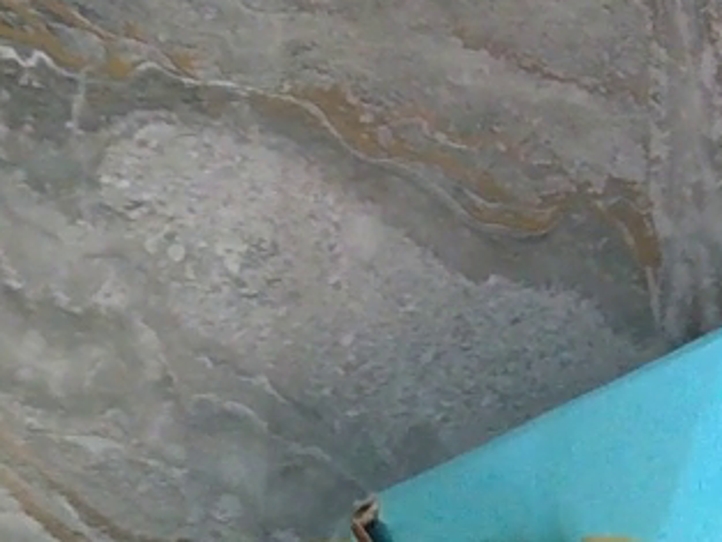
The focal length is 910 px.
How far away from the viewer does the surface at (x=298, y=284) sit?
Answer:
22.2 cm
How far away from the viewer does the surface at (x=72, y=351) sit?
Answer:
19.6 cm
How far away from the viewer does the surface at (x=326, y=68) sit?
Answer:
23.8 cm
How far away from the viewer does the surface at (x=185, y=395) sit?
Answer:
20.5 cm
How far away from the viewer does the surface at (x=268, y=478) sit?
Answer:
20.9 cm
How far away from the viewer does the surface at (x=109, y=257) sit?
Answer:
20.4 cm
